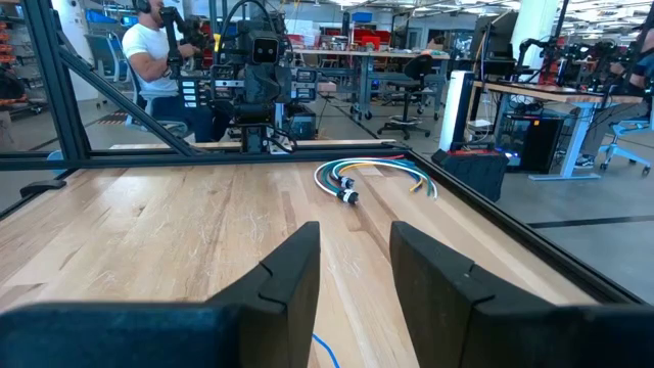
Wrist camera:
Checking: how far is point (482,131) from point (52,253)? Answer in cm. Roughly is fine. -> 367 centimetres
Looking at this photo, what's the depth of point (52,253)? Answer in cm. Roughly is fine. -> 40 centimetres
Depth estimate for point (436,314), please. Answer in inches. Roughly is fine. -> 3 inches
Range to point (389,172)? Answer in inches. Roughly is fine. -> 27 inches
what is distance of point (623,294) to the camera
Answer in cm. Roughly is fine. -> 34 centimetres
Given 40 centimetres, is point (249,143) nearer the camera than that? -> no
